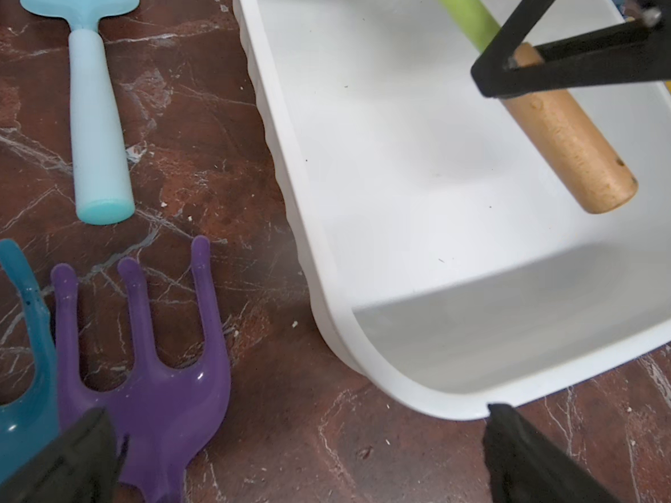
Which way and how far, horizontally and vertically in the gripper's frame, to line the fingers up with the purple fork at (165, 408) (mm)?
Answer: Left by 58 mm and down by 61 mm
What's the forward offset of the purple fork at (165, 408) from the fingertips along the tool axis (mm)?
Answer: 51 mm
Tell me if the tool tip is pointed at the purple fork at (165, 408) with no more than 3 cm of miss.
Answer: No
